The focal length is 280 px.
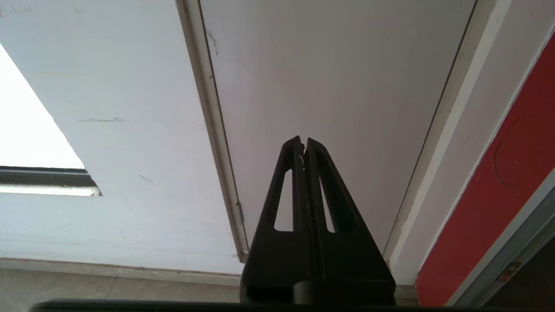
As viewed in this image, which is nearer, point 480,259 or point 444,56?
point 444,56

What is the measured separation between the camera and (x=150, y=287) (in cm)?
116.6

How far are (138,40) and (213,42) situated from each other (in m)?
0.145

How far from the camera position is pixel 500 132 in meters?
0.591

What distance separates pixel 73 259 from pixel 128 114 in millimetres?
898

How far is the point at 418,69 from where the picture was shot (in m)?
0.576

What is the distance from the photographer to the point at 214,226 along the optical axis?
0.930m

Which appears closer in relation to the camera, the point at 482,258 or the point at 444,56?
the point at 444,56

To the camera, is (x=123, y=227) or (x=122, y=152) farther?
(x=123, y=227)

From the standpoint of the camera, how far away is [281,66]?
598 mm

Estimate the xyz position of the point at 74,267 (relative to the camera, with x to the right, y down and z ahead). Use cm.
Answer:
(-88.0, 47.3, 119.9)

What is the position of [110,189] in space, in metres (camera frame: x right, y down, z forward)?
(-0.508, 0.095, 0.847)

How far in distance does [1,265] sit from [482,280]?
1813 mm

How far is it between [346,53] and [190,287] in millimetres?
1081

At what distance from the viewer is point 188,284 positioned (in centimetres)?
117.3

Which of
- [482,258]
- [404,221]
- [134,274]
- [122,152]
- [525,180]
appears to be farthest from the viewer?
[134,274]

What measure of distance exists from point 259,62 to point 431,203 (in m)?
0.587

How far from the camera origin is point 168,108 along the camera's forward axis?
647 mm

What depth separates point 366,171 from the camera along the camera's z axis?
762 millimetres

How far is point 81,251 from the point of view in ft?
3.708

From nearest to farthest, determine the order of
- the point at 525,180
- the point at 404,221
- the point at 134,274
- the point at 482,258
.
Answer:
the point at 525,180 < the point at 482,258 < the point at 404,221 < the point at 134,274

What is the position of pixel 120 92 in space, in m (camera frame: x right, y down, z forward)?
(-0.355, -0.146, 0.629)

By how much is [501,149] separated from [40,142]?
1.211 m
